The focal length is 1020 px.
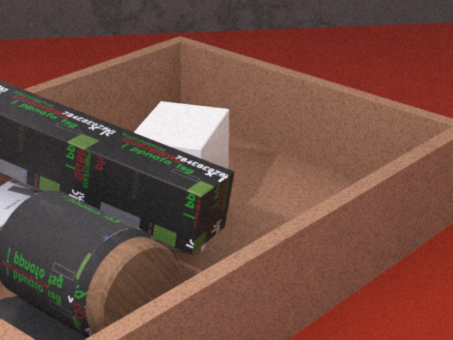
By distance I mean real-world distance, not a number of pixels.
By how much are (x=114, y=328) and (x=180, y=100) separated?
44.5 cm

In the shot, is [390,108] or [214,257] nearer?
[214,257]

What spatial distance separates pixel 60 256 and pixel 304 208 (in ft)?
0.81

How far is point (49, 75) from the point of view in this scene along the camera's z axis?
3.428 ft

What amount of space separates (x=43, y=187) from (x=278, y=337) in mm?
186

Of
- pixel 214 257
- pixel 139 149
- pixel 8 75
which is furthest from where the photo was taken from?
pixel 8 75

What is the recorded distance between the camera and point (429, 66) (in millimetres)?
1080

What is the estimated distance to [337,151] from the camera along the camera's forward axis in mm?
833

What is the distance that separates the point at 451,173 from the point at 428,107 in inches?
9.59

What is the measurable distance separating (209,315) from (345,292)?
14.4 cm

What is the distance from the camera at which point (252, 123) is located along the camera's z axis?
887 mm

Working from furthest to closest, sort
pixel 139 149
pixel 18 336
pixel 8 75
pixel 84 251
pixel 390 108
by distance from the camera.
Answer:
pixel 8 75 → pixel 390 108 → pixel 139 149 → pixel 84 251 → pixel 18 336

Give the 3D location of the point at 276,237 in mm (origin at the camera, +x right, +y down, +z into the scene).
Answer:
(29, 40, 600)

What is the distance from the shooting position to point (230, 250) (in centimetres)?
72.8

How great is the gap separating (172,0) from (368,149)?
42.3 cm

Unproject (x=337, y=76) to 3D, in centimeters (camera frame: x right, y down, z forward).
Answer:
(11.4, -9.7, 105.2)

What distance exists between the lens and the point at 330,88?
81.6cm

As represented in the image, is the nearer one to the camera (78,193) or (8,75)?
(78,193)

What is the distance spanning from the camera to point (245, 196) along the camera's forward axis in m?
0.80

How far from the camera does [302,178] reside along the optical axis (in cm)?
83.2

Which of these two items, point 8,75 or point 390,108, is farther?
point 8,75

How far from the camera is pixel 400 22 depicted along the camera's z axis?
3.964ft

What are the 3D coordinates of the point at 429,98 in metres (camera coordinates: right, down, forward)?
(0.199, -0.070, 1.000)
